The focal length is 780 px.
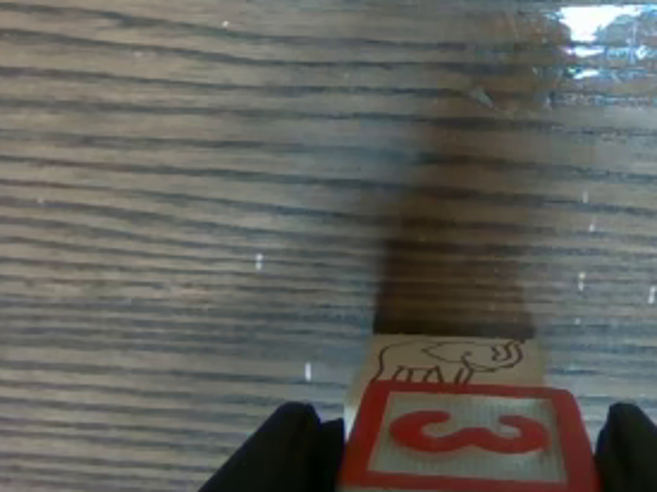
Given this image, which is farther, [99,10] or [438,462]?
[99,10]

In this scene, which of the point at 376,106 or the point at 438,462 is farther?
the point at 376,106

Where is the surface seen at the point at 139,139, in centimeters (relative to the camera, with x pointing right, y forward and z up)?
(-3.4, 14.8, 2.0)

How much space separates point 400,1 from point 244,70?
0.101 feet

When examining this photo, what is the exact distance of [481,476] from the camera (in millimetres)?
84

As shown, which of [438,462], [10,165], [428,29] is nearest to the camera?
[438,462]

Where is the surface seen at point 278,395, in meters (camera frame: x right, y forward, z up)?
(-0.009, 0.153, -0.028)

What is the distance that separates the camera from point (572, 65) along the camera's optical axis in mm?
129

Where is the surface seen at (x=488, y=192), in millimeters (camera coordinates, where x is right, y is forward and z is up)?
(29, 137, 10)

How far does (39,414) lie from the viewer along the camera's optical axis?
6.46 inches

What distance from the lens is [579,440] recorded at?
0.09m

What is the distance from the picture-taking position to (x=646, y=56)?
0.13 m

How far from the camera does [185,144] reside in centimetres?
14.6

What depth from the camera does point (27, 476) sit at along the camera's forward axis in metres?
0.17

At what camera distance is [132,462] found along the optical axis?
162 mm

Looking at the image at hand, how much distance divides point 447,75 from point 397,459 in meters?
0.07

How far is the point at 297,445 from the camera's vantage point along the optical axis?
0.08 metres

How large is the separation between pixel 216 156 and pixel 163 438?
2.22 inches

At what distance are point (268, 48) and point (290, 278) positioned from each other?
0.138 ft

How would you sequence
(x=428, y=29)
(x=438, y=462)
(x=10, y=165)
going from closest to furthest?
(x=438, y=462) → (x=428, y=29) → (x=10, y=165)

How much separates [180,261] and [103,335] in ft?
0.07

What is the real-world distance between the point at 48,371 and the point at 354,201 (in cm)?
6.9
